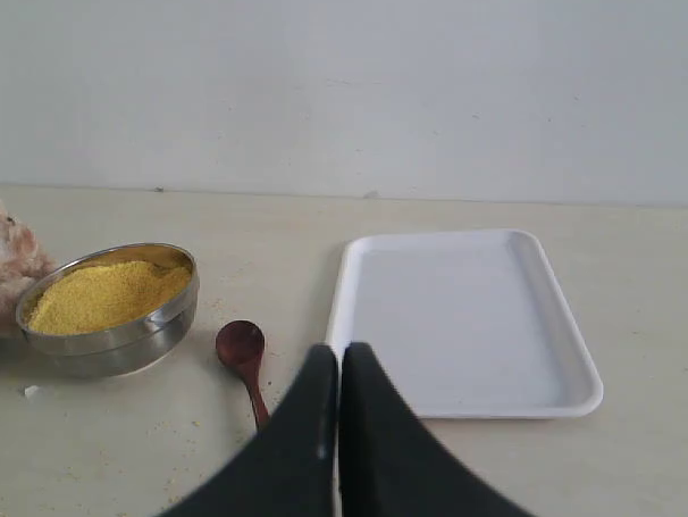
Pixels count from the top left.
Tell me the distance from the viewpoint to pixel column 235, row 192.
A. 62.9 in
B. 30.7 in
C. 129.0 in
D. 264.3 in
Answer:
B
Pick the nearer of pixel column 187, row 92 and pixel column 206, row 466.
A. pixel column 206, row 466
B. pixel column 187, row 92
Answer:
A
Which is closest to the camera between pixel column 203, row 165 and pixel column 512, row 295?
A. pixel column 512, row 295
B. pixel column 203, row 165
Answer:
A
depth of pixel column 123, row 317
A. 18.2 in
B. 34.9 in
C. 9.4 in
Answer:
A
